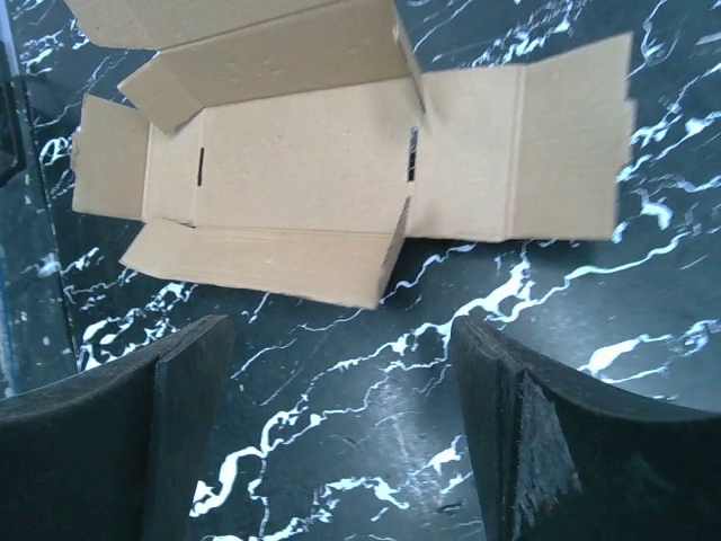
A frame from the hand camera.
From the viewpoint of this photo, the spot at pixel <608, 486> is 6.3 centimeters away.
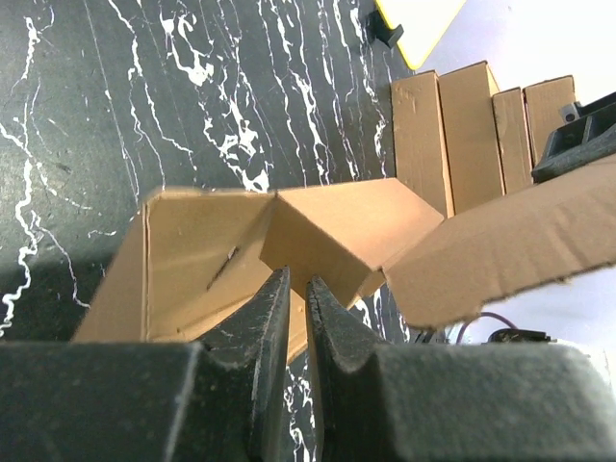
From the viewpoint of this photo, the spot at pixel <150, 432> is 3.0 centimeters away.
